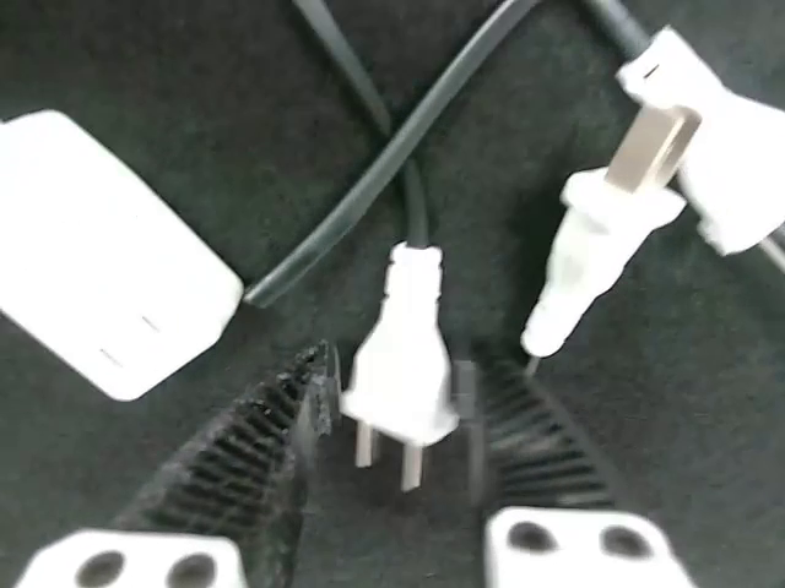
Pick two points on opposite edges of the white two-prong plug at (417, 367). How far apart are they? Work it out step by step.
Actual size: about 2.1 cm
Edges: (358, 348), (450, 379)
Size in pixels = sqrt((450 - 358)^2 + (379 - 348)^2) = 97 px
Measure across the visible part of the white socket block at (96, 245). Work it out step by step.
Actual size: about 3.4 cm
Edges: (26, 330), (146, 186)
Size in pixels = sqrt((146 - 26)^2 + (330 - 186)^2) = 187 px
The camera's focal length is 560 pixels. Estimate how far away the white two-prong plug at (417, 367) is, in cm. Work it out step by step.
Depth = focal length * actual size / size in pixels = 560 * 2.1 / 97 = 12.1 cm
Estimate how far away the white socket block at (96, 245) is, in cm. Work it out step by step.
Depth = focal length * actual size / size in pixels = 560 * 3.4 / 187 = 10.2 cm
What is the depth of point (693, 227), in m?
0.114
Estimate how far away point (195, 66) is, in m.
0.099
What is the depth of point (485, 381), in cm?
11.0
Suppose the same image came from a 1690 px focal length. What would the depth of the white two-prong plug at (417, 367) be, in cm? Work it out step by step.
Depth = focal length * actual size / size in pixels = 1690 * 2.1 / 97 = 36.6 cm
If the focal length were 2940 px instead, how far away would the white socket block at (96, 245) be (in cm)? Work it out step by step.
Depth = focal length * actual size / size in pixels = 2940 * 3.4 / 187 = 53.5 cm
